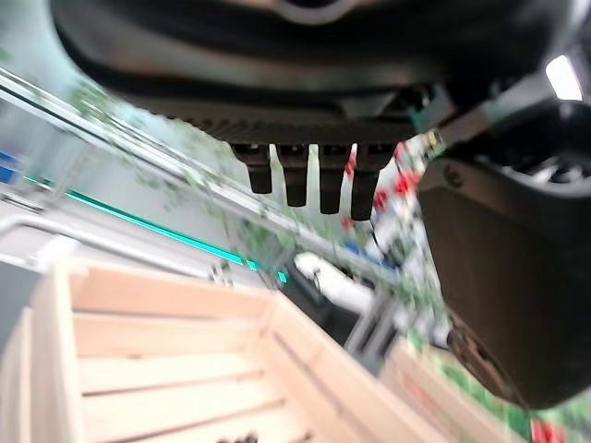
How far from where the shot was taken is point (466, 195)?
0.229 feet

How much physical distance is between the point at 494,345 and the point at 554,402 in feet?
0.136

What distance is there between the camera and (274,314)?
0.505 meters

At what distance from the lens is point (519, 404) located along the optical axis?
114 millimetres

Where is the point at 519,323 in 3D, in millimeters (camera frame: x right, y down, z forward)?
(60, 27, 81)

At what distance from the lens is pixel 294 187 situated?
0.546 ft

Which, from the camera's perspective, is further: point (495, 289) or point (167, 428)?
point (167, 428)

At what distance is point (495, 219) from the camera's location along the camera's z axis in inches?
2.62

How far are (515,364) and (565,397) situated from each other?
2.8 centimetres

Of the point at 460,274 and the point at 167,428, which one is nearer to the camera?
the point at 460,274

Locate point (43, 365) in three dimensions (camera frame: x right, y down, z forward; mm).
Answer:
(-218, 110, 226)

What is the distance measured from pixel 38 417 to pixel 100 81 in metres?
0.282

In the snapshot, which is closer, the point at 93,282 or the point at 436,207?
the point at 436,207

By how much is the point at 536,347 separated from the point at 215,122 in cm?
11.3

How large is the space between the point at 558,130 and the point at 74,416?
276 millimetres

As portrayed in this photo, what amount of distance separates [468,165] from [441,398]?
66.3cm

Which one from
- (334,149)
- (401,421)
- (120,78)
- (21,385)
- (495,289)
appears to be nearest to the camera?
(120,78)

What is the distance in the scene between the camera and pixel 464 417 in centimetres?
53.2

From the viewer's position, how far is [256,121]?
0.066 metres

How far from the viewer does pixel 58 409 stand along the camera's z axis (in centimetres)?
18.8

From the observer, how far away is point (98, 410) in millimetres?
268

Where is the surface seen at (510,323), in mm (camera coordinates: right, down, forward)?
(58, 27, 82)

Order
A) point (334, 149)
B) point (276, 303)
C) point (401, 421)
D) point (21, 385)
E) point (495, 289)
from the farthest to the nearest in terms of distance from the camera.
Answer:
point (276, 303) > point (401, 421) > point (21, 385) > point (334, 149) > point (495, 289)
